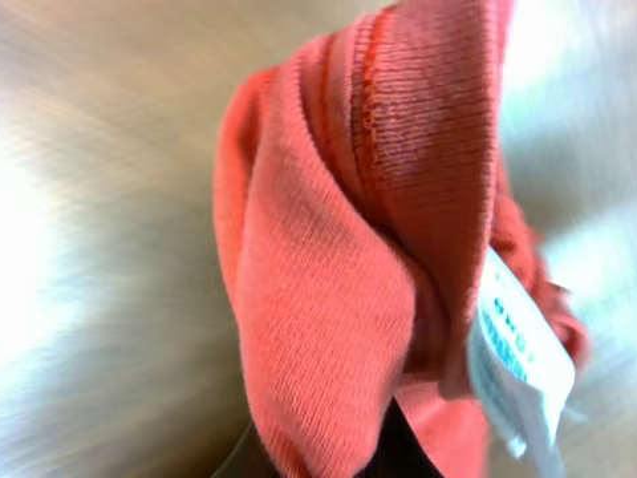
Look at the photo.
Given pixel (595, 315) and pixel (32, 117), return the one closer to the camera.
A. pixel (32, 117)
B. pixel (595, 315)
A. pixel (32, 117)
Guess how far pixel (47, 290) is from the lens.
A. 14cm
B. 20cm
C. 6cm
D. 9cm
A. 14cm
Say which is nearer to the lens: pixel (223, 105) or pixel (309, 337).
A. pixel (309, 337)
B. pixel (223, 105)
A. pixel (309, 337)
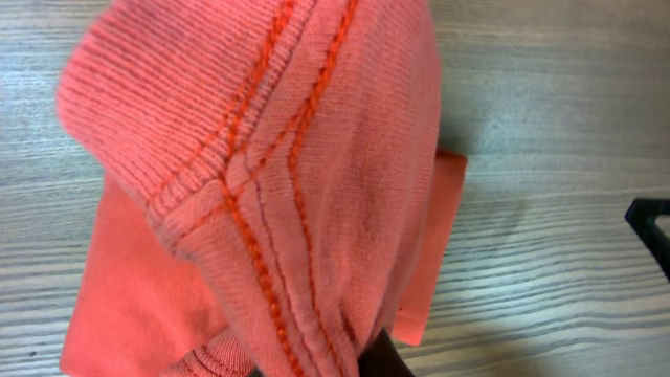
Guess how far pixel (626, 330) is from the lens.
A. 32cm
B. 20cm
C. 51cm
A. 32cm
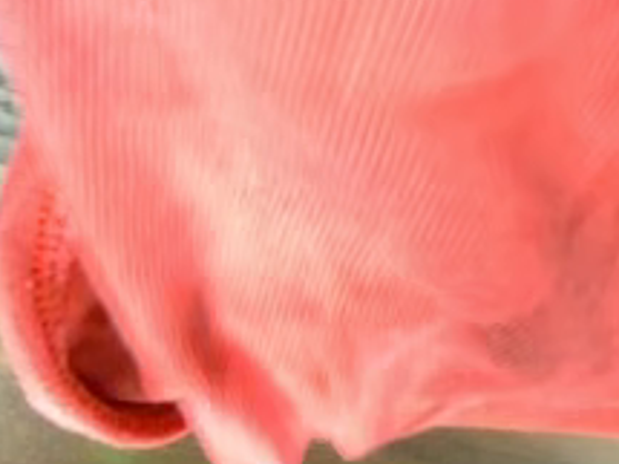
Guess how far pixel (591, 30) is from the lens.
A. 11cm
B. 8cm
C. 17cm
A. 11cm
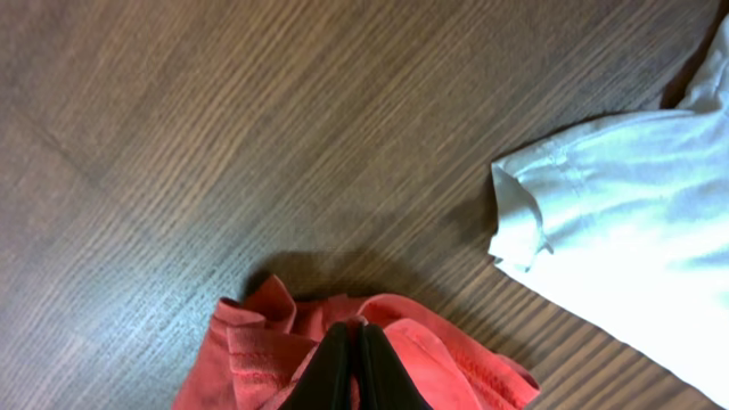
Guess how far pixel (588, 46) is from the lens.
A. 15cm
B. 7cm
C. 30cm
A. 15cm
